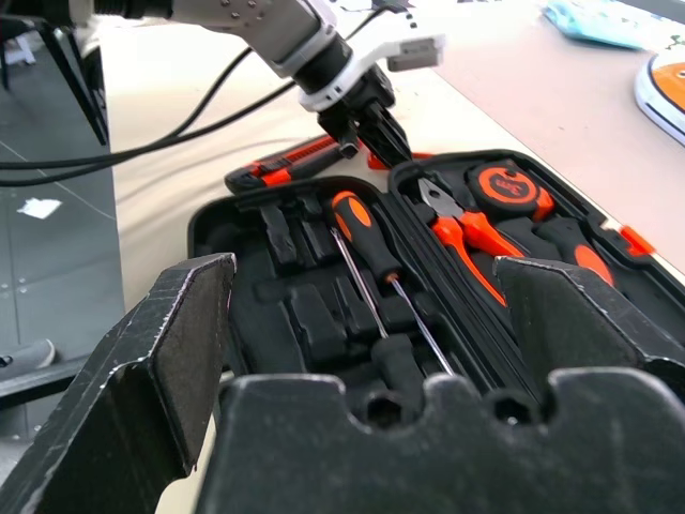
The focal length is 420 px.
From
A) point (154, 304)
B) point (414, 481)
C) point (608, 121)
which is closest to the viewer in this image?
point (414, 481)

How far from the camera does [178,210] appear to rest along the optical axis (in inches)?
13.11

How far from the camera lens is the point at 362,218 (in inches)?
11.65

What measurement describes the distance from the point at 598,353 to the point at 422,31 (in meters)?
0.291

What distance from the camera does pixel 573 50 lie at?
1.938ft

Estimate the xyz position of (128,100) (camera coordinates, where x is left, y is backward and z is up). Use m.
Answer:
(0.223, -0.447, 0.166)

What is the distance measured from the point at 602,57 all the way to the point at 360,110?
1.471 ft

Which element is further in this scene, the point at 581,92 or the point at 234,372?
the point at 581,92

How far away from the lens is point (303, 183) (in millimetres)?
318

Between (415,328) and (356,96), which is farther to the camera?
(356,96)

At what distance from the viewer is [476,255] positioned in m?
0.290

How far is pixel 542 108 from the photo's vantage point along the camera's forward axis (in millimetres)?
471

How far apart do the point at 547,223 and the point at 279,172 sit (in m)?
0.209

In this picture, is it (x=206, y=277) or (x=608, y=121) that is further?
(x=608, y=121)

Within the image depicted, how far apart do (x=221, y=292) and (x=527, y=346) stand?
67 mm

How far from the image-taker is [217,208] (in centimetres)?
29.9

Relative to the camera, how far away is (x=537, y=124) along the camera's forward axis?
445 millimetres

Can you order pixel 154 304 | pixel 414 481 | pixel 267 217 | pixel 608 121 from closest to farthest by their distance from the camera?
pixel 414 481 → pixel 154 304 → pixel 267 217 → pixel 608 121

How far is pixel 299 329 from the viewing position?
9.52 inches

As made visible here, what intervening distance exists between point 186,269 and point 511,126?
0.437 meters

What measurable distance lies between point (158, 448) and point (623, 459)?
0.061 m

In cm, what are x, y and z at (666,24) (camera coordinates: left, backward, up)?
(-48.2, -61.9, 34.1)

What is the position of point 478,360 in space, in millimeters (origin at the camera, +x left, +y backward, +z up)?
(-76, -229, -57)
